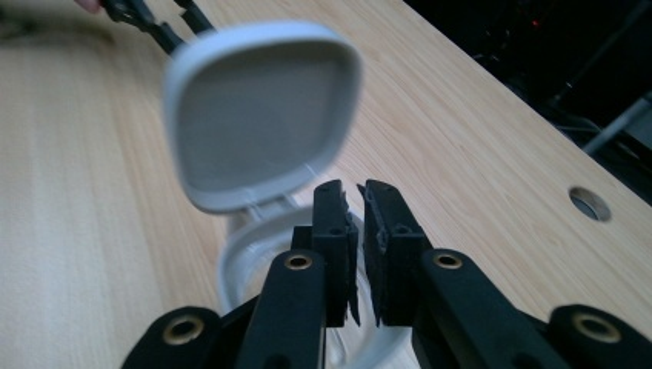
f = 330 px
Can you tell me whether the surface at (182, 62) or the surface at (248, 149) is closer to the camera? the surface at (182, 62)
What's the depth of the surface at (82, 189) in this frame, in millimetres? ~245 mm
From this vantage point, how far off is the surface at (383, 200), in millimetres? ~94 mm
